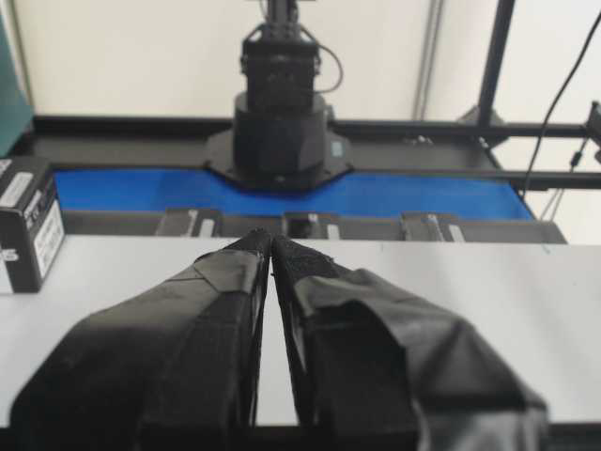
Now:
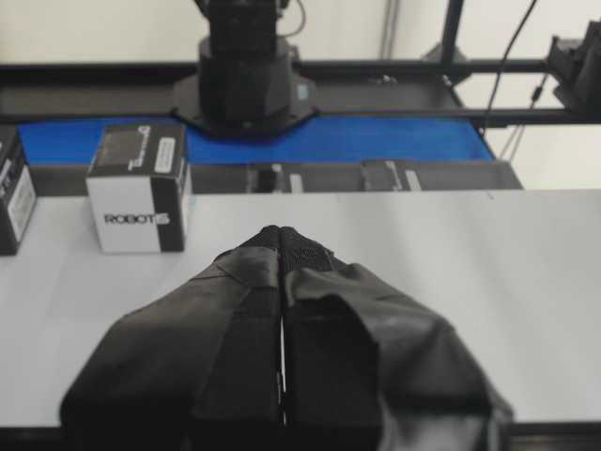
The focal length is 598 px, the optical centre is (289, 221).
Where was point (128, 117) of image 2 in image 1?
[159, 169]
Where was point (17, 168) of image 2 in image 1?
[47, 201]
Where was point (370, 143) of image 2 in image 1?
[406, 201]
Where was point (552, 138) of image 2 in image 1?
[587, 208]
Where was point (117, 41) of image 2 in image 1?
[154, 102]
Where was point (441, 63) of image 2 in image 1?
[478, 125]
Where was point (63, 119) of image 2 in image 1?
[97, 169]
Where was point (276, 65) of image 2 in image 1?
[312, 120]
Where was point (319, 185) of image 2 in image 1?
[356, 235]
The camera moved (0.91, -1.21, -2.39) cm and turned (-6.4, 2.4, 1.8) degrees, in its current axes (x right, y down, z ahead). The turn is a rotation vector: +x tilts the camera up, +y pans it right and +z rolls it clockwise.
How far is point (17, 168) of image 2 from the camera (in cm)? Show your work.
Match in image 1: (47, 201)
Lens distortion: small
Without the rotation = (47, 201) rotated by (6.4, -2.4, -1.8) degrees = (13, 141)
Parallax in y = 141 − 168 = -27 px
Pixels from centre = 141 − 221 = -80 px
Depth = (focal length × move down − pixels from centre × move ahead) / parallax = (598 × (-1.21) − (-80) × (-2.39)) / (-27) = (-723.58 − 191.2) / (-27) = -914.78 / (-27) = 33.9 cm
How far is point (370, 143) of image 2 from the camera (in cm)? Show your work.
Match in image 1: (406, 201)
Lens distortion: small
Without the rotation = (406, 201) rotated by (6.4, -2.4, -1.8) degrees = (380, 131)
Parallax in y = 131 − 143 = -12 px
Pixels from centre = 131 − 221 = -90 px
Depth = (focal length × move down − pixels from centre × move ahead) / parallax = (598 × (-1.21) − (-90) × (-2.39)) / (-12) = (-723.58 − 215.1) / (-12) = -938.68 / (-12) = 78.2 cm
